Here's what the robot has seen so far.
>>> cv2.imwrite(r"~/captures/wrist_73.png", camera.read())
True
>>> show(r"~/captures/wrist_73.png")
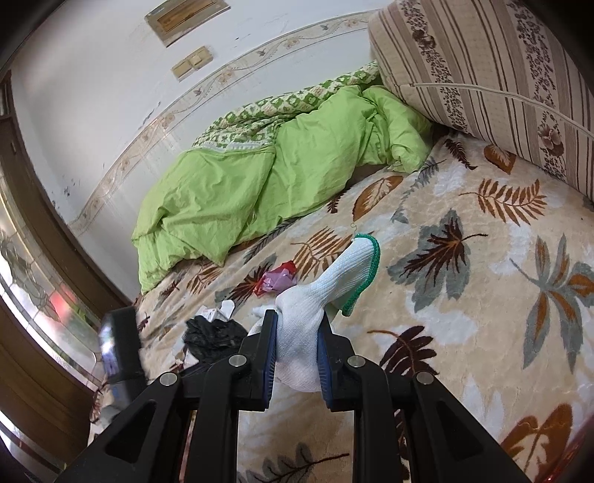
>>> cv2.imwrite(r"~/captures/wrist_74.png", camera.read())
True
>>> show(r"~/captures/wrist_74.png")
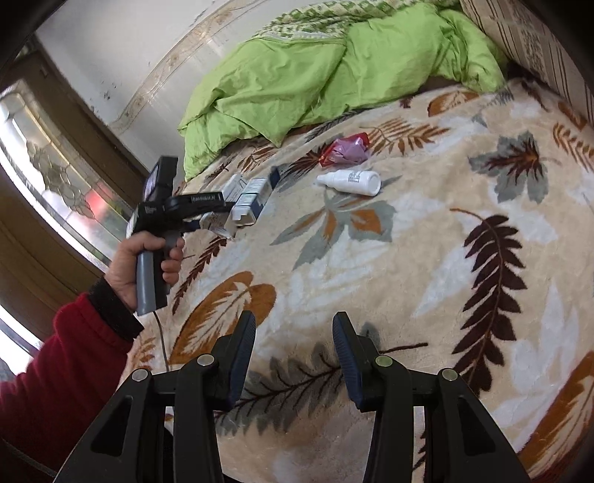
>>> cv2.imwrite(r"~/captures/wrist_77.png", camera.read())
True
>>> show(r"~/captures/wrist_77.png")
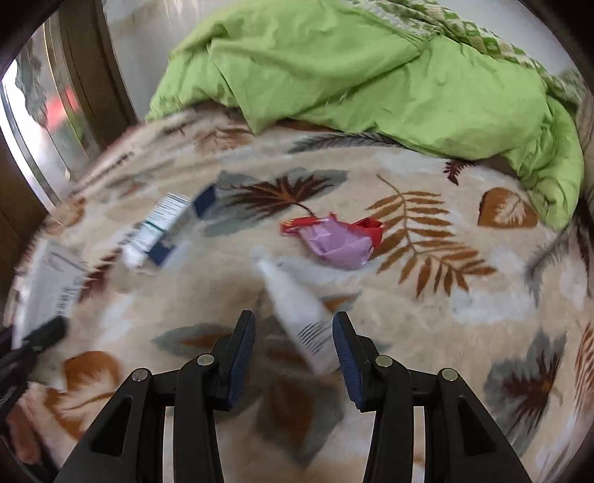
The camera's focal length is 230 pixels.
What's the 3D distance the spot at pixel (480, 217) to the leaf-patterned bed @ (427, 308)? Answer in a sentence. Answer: The segment joining the spot at pixel (480, 217) and the leaf-patterned bed @ (427, 308) has a length of 16.0 cm.
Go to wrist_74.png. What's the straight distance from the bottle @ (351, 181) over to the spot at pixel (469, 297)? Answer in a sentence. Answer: The distance from the bottle @ (351, 181) to the spot at pixel (469, 297) is 18.6 cm.
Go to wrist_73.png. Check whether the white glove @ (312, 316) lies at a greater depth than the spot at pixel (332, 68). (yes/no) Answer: no
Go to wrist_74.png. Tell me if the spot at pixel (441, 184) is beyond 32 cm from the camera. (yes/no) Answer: no
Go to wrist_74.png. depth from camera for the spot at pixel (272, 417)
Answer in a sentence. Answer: The spot at pixel (272, 417) is at a depth of 15.3 cm.
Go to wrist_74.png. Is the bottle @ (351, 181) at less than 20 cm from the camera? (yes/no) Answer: no
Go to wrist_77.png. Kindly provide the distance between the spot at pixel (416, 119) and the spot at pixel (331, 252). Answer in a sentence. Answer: Measured in 3D, the distance from the spot at pixel (416, 119) to the spot at pixel (331, 252) is 29.7 cm.
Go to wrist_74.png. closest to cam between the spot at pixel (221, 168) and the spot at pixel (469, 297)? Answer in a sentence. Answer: In the depth comparison of the spot at pixel (221, 168) and the spot at pixel (469, 297), the closer one is the spot at pixel (469, 297).
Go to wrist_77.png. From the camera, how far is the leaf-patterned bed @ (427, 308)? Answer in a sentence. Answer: Along the camera's viewing axis, the leaf-patterned bed @ (427, 308) is 15.7 cm out.
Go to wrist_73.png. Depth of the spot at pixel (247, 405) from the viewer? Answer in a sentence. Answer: Measured from the camera, the spot at pixel (247, 405) is 6.6 cm away.
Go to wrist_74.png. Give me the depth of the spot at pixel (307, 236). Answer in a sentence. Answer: The camera is separated from the spot at pixel (307, 236) by 27.4 cm.
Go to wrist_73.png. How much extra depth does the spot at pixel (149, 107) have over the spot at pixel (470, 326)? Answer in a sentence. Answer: The distance from the camera to the spot at pixel (149, 107) minus the distance to the spot at pixel (470, 326) comes out to 50.5 cm.
